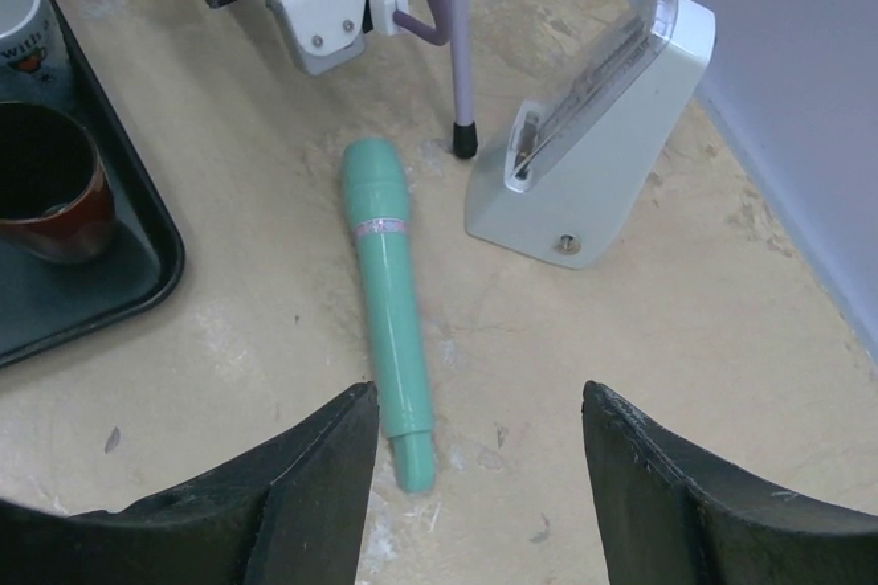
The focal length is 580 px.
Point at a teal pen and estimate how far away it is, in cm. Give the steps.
Pixel: (374, 184)
Opposite edges: (367, 139), (421, 492)
Apparent size = √((421 − 367)² + (492 − 139)²) = 357 px
Actual size ≈ 23.4 cm
Distance from the camera = focal length × actual size ÷ apparent size = 580 × 23.4 ÷ 357 = 38.0 cm
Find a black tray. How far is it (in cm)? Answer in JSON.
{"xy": [4, 305], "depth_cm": 32.9}
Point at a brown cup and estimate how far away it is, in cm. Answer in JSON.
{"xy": [16, 166], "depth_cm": 30.4}
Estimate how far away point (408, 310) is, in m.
0.373
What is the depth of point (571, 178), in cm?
36.7
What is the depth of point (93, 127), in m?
0.368
